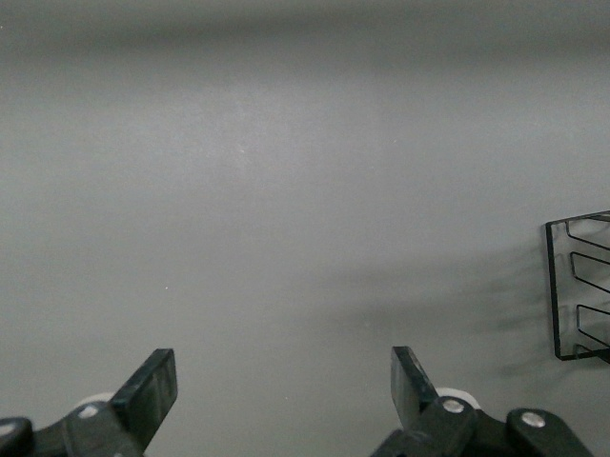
Tell me how far into the scene point [470, 228] sits, measured from the camera. Reply in plain English. Answer: Measured from the camera, point [470, 228] is 57.3cm away.
How far apart are point [82, 355] and point [37, 305] in real space, point to point? Reply in plain English. Answer: Measured point to point, point [82, 355] and point [37, 305] are 11.1cm apart.
What depth does the camera see point [457, 188] at? Reply in plain English. Answer: The range from the camera to point [457, 188] is 56.6cm.
What's the camera's distance to point [136, 207]? Reply in plain English. Answer: The depth of point [136, 207] is 58.0cm.
I want to know how far point [82, 355] is from the camera. Reply in plain English. Answer: Looking through the camera, point [82, 355] is about 61.3cm away.
I'm checking: point [526, 271] further than 100cm from the camera? Answer: No
How far is point [271, 361] from where the picture was taken? Reply in plain English. Answer: In this image, the depth of point [271, 361] is roughly 60.6cm.
distance camera point [37, 305]
Reply in plain English. Answer: Along the camera's viewing axis, point [37, 305] is 60.4cm out.
